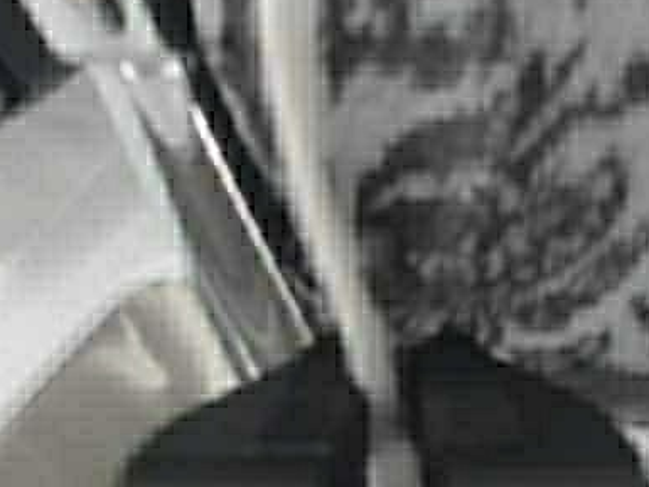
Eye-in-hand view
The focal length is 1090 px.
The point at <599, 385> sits 21 cm from the camera.
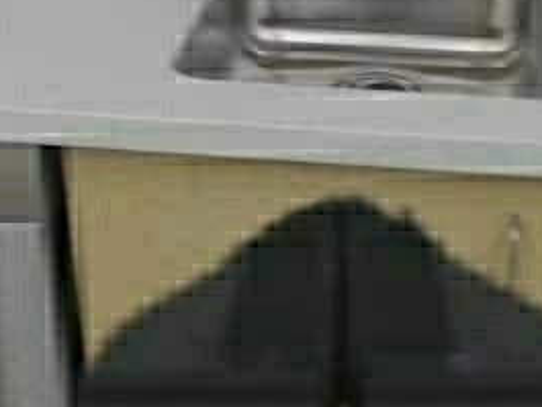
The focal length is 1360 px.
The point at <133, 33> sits 129 cm from the camera.
